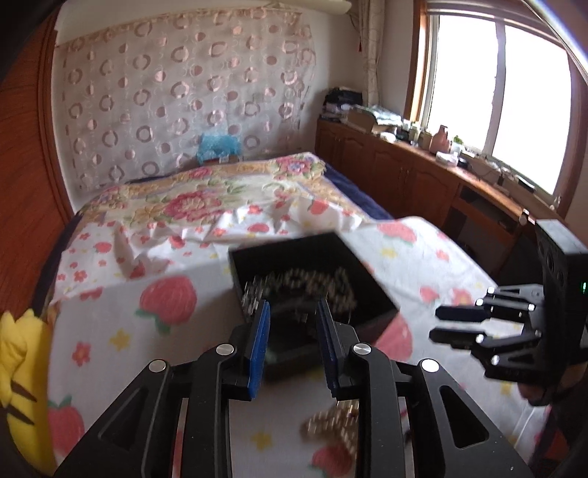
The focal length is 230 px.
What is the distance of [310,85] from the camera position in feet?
5.590

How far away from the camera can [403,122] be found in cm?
147.0

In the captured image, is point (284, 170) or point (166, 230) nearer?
point (166, 230)

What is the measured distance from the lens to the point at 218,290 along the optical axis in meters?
0.254

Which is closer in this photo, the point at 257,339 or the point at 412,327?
the point at 257,339

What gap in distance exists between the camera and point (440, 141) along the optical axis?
3.893 ft

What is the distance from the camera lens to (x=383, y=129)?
4.815ft

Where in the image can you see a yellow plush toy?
[18, 371]

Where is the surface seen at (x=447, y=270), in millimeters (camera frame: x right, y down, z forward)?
(252, 33, 309)

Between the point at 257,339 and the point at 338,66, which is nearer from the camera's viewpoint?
the point at 257,339

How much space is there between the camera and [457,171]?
1.017 meters

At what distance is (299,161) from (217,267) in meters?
1.193

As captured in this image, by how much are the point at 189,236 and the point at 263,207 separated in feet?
1.099

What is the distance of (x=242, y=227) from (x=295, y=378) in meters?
0.688

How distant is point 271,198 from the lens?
1.010 metres

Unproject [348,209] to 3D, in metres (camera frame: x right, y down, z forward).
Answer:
(0.249, -0.185, 0.986)

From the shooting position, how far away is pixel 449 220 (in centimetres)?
116.6

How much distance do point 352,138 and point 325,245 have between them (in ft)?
5.675
